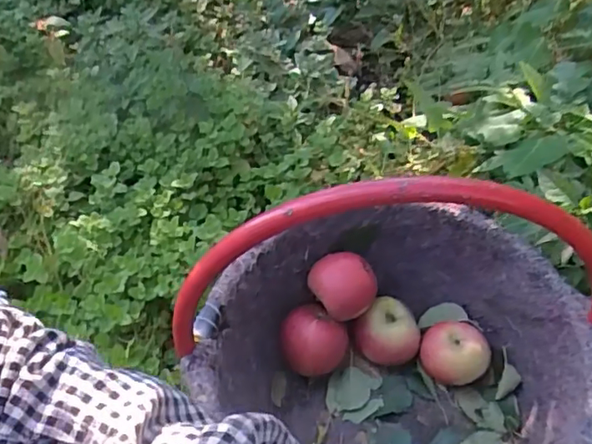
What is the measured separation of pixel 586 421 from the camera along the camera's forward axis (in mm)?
483

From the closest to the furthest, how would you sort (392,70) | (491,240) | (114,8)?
(491,240), (392,70), (114,8)

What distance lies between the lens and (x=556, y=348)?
580 mm

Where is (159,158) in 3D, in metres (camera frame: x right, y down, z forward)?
(-0.203, -0.094, 0.877)

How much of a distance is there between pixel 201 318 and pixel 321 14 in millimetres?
791

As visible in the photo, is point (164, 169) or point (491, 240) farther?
point (164, 169)

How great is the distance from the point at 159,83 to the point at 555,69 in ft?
1.886

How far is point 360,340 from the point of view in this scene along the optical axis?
70.9 cm

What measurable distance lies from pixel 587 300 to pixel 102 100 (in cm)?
77.4

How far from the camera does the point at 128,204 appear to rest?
2.683 ft

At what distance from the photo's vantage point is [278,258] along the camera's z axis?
67.7 cm

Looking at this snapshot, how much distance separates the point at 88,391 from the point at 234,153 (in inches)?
22.32

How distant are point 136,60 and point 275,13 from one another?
0.314 metres

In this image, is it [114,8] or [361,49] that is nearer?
[361,49]

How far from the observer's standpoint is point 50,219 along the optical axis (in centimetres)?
83.3

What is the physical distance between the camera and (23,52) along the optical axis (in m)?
1.059

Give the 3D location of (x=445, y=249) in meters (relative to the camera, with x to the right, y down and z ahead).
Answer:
(0.175, 0.032, 0.691)

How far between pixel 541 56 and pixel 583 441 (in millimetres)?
491

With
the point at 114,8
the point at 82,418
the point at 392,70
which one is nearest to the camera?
the point at 82,418

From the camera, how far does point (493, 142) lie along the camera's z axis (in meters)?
0.642

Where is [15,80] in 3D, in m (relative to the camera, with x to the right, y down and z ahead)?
(-0.500, -0.252, 1.046)

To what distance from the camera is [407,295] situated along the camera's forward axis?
757mm

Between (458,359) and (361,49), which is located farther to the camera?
(361,49)
